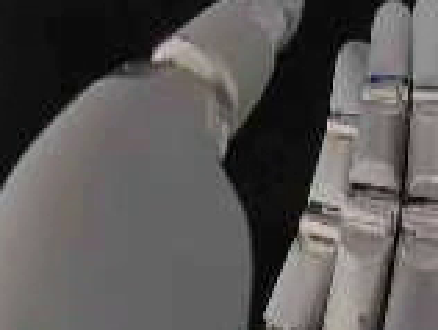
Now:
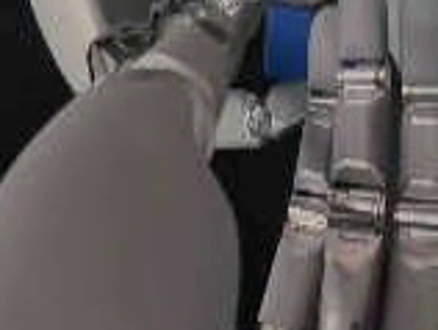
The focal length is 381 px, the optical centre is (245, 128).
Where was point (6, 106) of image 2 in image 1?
out of view
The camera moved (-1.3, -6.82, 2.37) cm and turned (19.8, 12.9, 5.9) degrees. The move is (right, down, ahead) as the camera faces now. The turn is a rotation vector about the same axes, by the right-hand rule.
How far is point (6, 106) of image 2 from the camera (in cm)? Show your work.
Same point in image 1: out of view, so can't triangulate
Depth ≈ 92.8 cm
